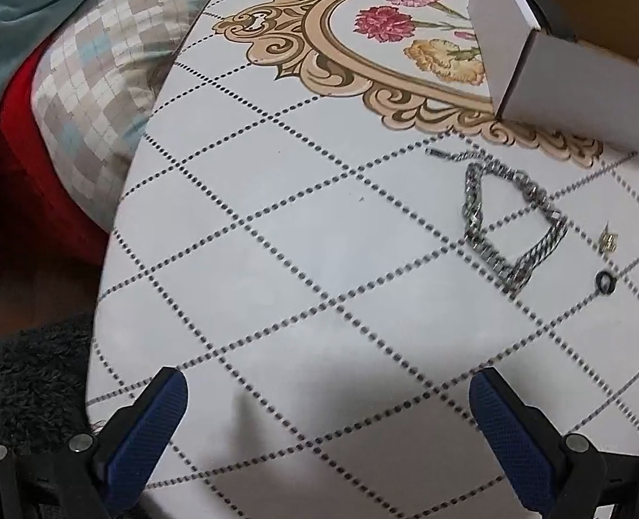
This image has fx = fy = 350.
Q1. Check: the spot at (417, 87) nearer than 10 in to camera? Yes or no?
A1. yes

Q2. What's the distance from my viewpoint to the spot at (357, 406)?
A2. 6 in

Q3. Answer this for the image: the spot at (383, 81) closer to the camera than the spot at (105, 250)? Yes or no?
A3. yes

